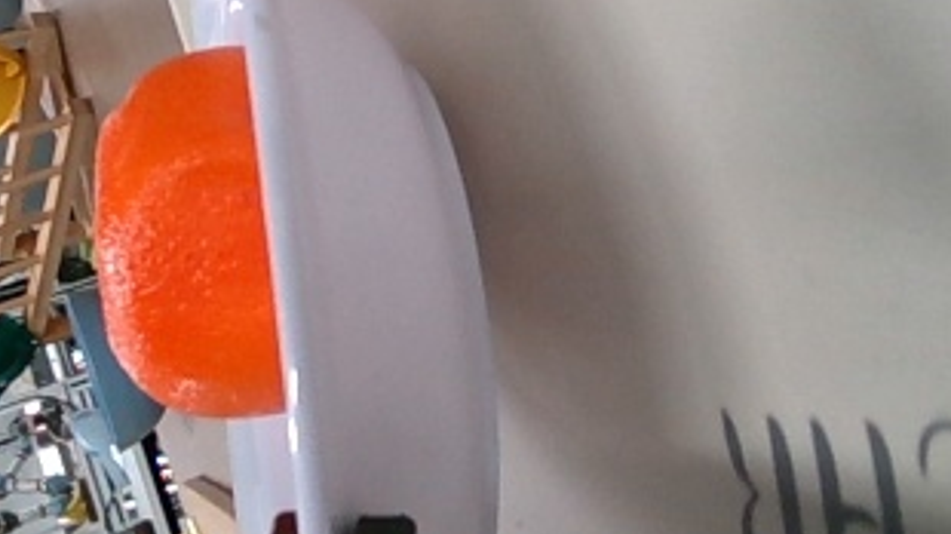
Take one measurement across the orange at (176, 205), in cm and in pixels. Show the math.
Physical size ≈ 6.7 cm
Endpoints: (159, 66), (202, 417)
Size in pixels = sqrt((202 - 159)^2 + (417 - 66)^2) = 354 px
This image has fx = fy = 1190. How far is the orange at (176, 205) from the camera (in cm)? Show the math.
Distance from the camera = focal length * physical size / size in pixels = 1190 * 6.7 / 354 = 22.5 cm
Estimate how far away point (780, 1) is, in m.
0.14
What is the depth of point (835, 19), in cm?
13.1
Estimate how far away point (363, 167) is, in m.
0.17
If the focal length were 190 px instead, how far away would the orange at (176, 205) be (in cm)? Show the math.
Distance from the camera = focal length * physical size / size in pixels = 190 * 6.7 / 354 = 3.6 cm
